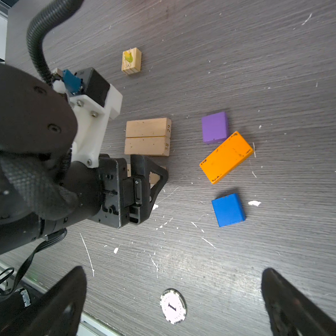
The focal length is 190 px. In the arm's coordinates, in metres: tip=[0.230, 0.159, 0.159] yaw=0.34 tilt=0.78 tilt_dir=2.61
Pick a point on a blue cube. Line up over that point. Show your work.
Blue cube: at (228, 209)
Going straight down, the gripper lands at: (240, 227)
Gap right in the image: about -0.009 m
Gap up in the image: about 0.020 m
Image right, in the arm's axes = (cos(yaw), sin(yaw)) = (cos(0.34), sin(0.34)) = (0.943, 0.333)
Image up, in the arm's axes = (-sin(yaw), cos(yaw)) = (-0.333, 0.943)
Move = gap right * image right + gap up * image up = -0.009 * (0.943, 0.333) + 0.020 * (-0.333, 0.943) = (-0.015, 0.016) m
Goal = tip + move = (0.230, 0.159) + (-0.015, 0.016) = (0.215, 0.175) m
Distance to move = sqrt((-0.015)^2 + 0.016^2) = 0.022 m
Lined up before the move (within 0.02 m)? 0.022 >= 0.02, so no
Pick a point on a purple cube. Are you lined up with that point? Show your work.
Purple cube: at (215, 126)
Going straight down, the gripper lands at: (240, 227)
Gap right in the image: about -0.022 m
Gap up in the image: about 0.112 m
Image right, in the arm's axes = (cos(yaw), sin(yaw)) = (cos(0.34), sin(0.34)) = (0.943, 0.333)
Image up, in the arm's axes = (-sin(yaw), cos(yaw)) = (-0.333, 0.943)
Move = gap right * image right + gap up * image up = -0.022 * (0.943, 0.333) + 0.112 * (-0.333, 0.943) = (-0.058, 0.098) m
Goal = tip + move = (0.230, 0.159) + (-0.058, 0.098) = (0.172, 0.257) m
Distance to move = sqrt((-0.058)^2 + 0.098^2) = 0.114 m
Lined up (within 0.02 m)? 0.114 >= 0.02, so no
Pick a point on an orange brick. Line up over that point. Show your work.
Orange brick: at (227, 157)
Going straight down, the gripper lands at: (240, 227)
Gap right in the image: about -0.009 m
Gap up in the image: about 0.076 m
Image right, in the arm's axes = (cos(yaw), sin(yaw)) = (cos(0.34), sin(0.34)) = (0.943, 0.333)
Image up, in the arm's axes = (-sin(yaw), cos(yaw)) = (-0.333, 0.943)
Move = gap right * image right + gap up * image up = -0.009 * (0.943, 0.333) + 0.076 * (-0.333, 0.943) = (-0.034, 0.069) m
Goal = tip + move = (0.230, 0.159) + (-0.034, 0.069) = (0.196, 0.228) m
Distance to move = sqrt((-0.034)^2 + 0.069^2) = 0.077 m
Lined up before the move (within 0.02 m)? 0.077 >= 0.02, so no
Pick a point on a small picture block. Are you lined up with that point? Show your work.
Small picture block: at (131, 61)
Going straight down, the gripper lands at: (240, 227)
Gap right in the image: about -0.153 m
Gap up in the image: about 0.233 m
Image right, in the arm's axes = (cos(yaw), sin(yaw)) = (cos(0.34), sin(0.34)) = (0.943, 0.333)
Image up, in the arm's axes = (-sin(yaw), cos(yaw)) = (-0.333, 0.943)
Move = gap right * image right + gap up * image up = -0.153 * (0.943, 0.333) + 0.233 * (-0.333, 0.943) = (-0.222, 0.169) m
Goal = tip + move = (0.230, 0.159) + (-0.222, 0.169) = (0.008, 0.328) m
Distance to move = sqrt((-0.222)^2 + 0.169^2) = 0.279 m
Lined up (within 0.02 m)? 0.279 >= 0.02, so no
